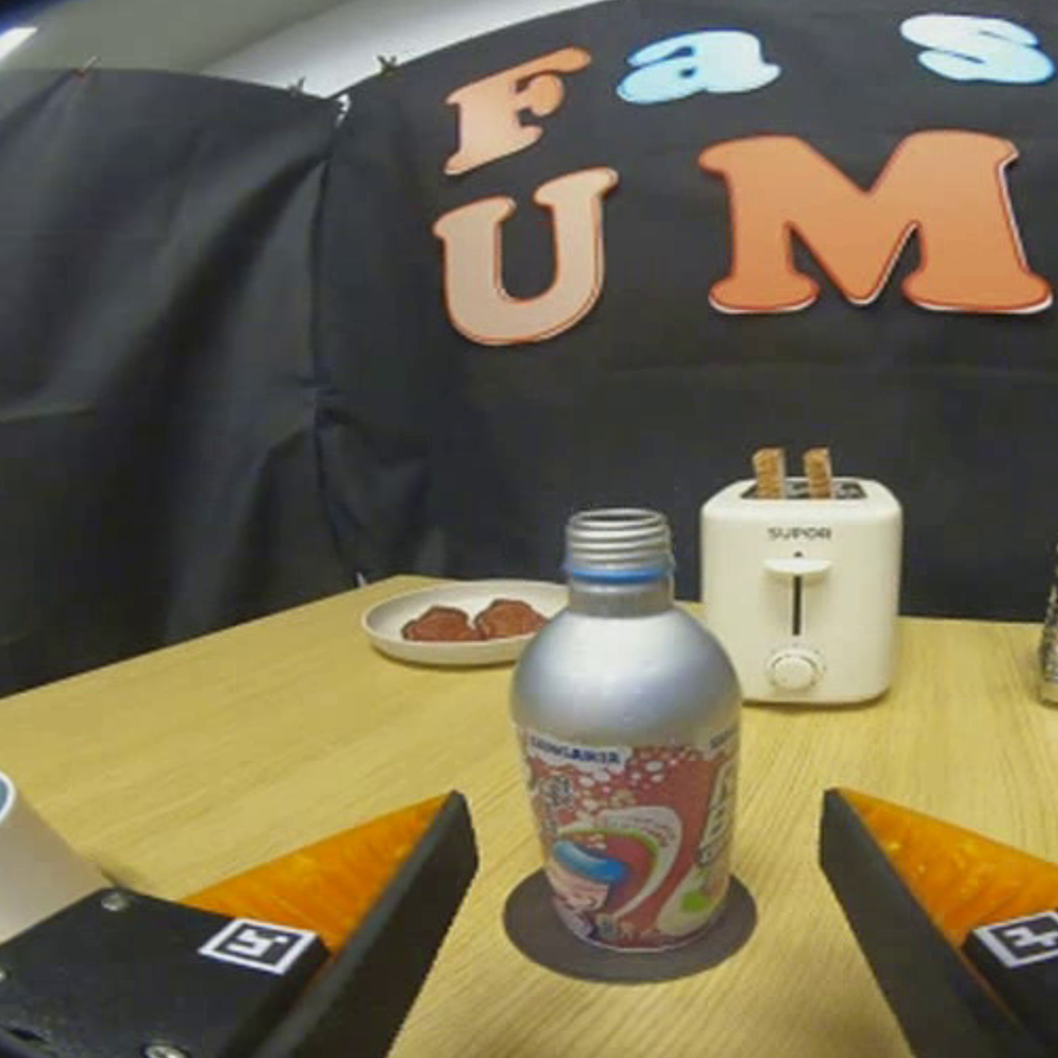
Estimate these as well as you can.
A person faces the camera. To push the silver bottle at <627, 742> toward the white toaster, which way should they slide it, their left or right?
left
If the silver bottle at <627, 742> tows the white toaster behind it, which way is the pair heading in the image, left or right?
left
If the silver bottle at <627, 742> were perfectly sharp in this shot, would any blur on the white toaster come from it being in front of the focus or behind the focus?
behind the focus
